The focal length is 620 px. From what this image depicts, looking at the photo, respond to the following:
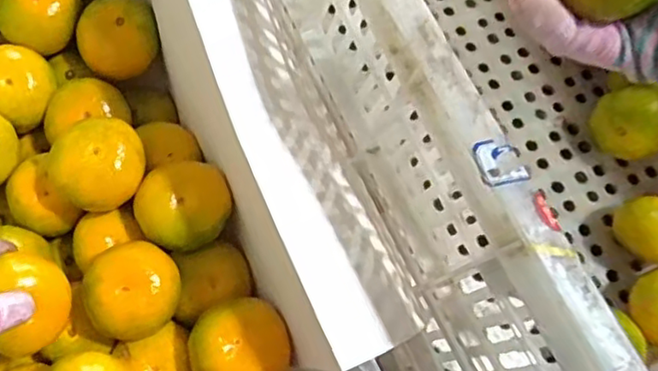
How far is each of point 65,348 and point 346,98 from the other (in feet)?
0.88

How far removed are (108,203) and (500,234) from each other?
0.25m

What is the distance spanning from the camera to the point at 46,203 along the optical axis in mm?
433

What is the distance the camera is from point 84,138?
0.41 meters

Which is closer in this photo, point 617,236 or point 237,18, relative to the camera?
point 237,18

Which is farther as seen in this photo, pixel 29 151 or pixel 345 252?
pixel 29 151

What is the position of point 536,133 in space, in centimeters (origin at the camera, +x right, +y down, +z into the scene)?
(20.1, -5.2, 70.8)

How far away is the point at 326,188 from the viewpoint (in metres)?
0.41

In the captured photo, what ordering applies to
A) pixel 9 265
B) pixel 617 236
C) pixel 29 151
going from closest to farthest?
pixel 9 265 < pixel 29 151 < pixel 617 236

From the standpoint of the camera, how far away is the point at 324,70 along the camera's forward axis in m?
0.46

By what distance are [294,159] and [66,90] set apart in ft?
0.67

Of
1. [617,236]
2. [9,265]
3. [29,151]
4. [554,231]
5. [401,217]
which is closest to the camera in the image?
[554,231]

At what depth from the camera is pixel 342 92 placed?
1.493 ft

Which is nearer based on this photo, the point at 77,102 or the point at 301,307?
the point at 301,307

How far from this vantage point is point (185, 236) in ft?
1.38

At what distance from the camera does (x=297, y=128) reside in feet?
1.40

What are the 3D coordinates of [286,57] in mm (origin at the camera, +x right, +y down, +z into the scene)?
(-35, -93, 467)

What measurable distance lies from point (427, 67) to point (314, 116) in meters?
0.14

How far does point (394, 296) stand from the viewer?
1.292 ft

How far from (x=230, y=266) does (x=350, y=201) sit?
4.08 inches

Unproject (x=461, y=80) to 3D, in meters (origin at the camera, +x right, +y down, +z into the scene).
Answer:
(0.059, -0.050, 0.324)

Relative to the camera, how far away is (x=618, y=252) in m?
0.67

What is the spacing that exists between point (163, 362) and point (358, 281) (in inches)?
6.02
